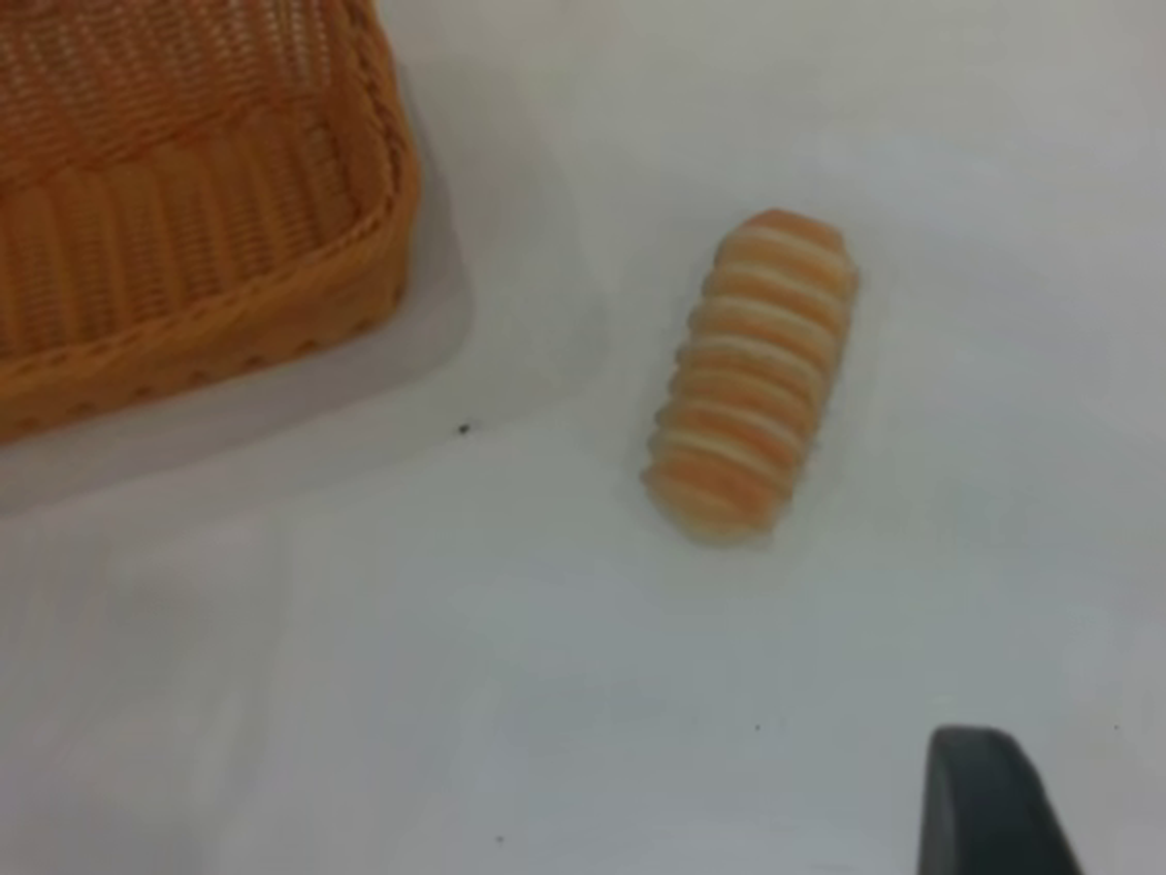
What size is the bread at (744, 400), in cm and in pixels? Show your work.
Physical span ~ 14.7 cm
Opposite edges: (699, 537), (806, 216)
Span in pixels = sqrt((806 - 699)**2 + (537 - 216)**2) = 338 px
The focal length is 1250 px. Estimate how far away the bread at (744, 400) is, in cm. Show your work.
Distance from the camera = focal length * physical span / span in pixels = 1250 * 14.7 / 338 = 54.4 cm
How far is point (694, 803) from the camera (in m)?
0.47
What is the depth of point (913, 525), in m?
0.51
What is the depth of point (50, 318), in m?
0.56
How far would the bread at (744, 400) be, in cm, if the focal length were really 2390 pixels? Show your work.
Distance from the camera = focal length * physical span / span in pixels = 2390 * 14.7 / 338 = 103.9 cm
